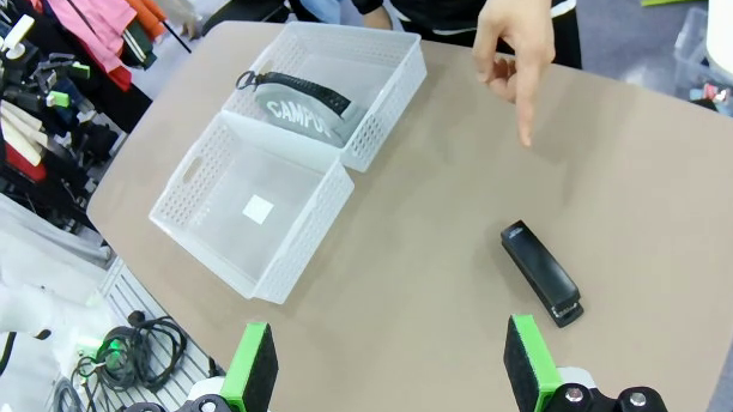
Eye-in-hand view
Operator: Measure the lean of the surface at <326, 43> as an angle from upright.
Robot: 11°
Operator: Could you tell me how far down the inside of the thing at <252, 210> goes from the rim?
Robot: 0.071 m
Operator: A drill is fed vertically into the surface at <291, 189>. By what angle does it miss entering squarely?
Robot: 1°
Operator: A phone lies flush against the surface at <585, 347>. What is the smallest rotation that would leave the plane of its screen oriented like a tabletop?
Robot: 0°
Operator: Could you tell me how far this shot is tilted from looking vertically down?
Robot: 36°
